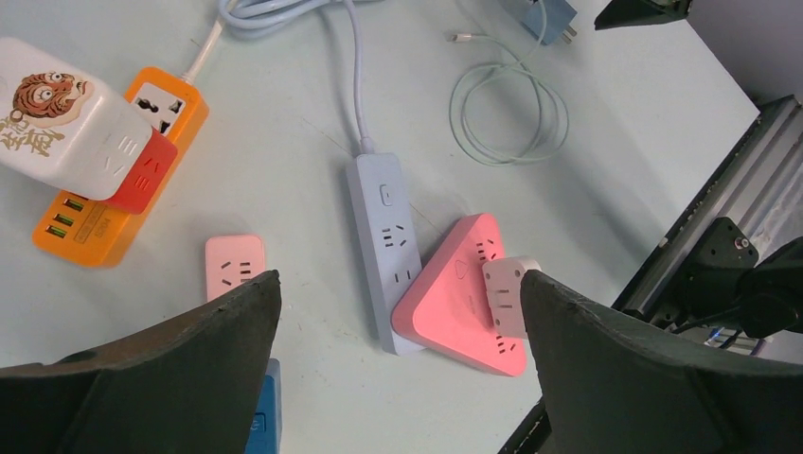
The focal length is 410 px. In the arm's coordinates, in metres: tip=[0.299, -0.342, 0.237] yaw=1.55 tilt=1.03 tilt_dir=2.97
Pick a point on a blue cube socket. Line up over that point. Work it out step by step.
Blue cube socket: at (266, 425)
Where the gripper would land: (341, 283)
Offset right in the image ≈ -0.054 m
Offset up in the image ≈ -0.092 m
Image right, in the arm's axes = (cos(yaw), sin(yaw)) = (cos(1.55), sin(1.55)) = (0.021, 1.000)
Image up, in the arm's axes = (-sin(yaw), cos(yaw)) = (-1.000, 0.021)
Move = offset right * image right + offset up * image up = -0.054 * (0.021, 1.000) + (-0.092) * (-1.000, 0.021) = (0.091, -0.056) m
Target = tip + move = (0.299, -0.342) + (0.091, -0.056) = (0.390, -0.398) m
Length of the move = sqrt(0.091^2 + (-0.056)^2) = 0.107 m
Lined up before the move (within 0.02 m)? 0.107 >= 0.02, so no
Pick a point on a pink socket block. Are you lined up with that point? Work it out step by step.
Pink socket block: at (235, 253)
Where the gripper would land: (341, 283)
Offset right in the image ≈ -0.088 m
Offset up in the image ≈ 0.023 m
Image right, in the arm's axes = (cos(yaw), sin(yaw)) = (cos(1.55), sin(1.55)) = (0.021, 1.000)
Image up, in the arm's axes = (-sin(yaw), cos(yaw)) = (-1.000, 0.021)
Move = offset right * image right + offset up * image up = -0.088 * (0.021, 1.000) + 0.023 * (-1.000, 0.021) = (-0.025, -0.088) m
Target = tip + move = (0.299, -0.342) + (-0.025, -0.088) = (0.274, -0.430) m
Length of the move = sqrt((-0.025)^2 + (-0.088)^2) = 0.091 m
Lined up (within 0.02 m)? 0.091 >= 0.02, so no
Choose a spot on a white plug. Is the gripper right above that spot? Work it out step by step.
White plug: at (503, 270)
Where the gripper would land: (341, 283)
Offset right in the image ≈ 0.126 m
Offset up in the image ≈ 0.010 m
Image right, in the arm's axes = (cos(yaw), sin(yaw)) = (cos(1.55), sin(1.55)) = (0.021, 1.000)
Image up, in the arm's axes = (-sin(yaw), cos(yaw)) = (-1.000, 0.021)
Move = offset right * image right + offset up * image up = 0.126 * (0.021, 1.000) + 0.010 * (-1.000, 0.021) = (-0.007, 0.126) m
Target = tip + move = (0.299, -0.342) + (-0.007, 0.126) = (0.292, -0.216) m
Length of the move = sqrt((-0.007)^2 + 0.126^2) = 0.126 m
Lined up (within 0.02 m)? 0.126 >= 0.02, so no
